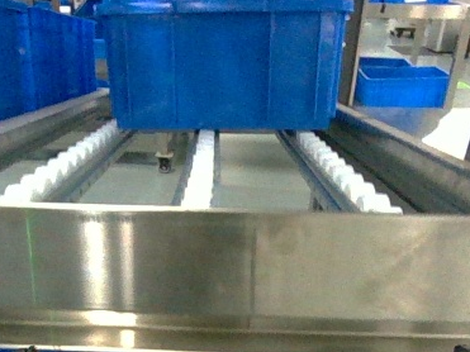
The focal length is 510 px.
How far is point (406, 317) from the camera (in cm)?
30.3
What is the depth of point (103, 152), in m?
0.667
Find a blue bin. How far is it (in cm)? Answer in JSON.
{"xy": [223, 34], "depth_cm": 69.1}
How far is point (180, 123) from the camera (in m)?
0.745
